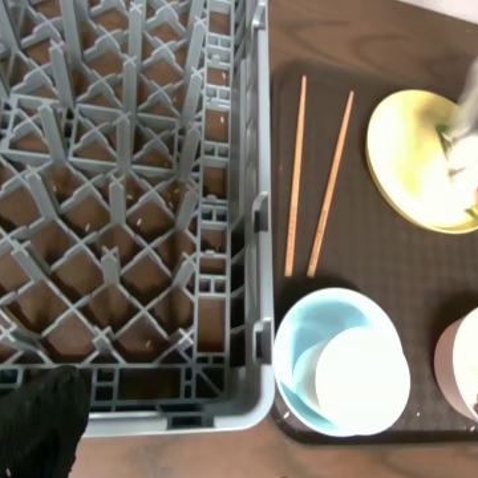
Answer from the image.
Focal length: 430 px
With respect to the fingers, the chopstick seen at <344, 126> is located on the right.
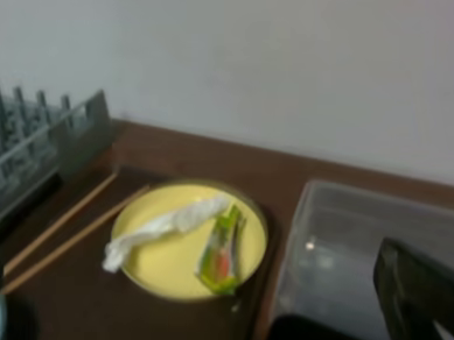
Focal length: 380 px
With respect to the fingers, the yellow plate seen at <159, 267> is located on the left.
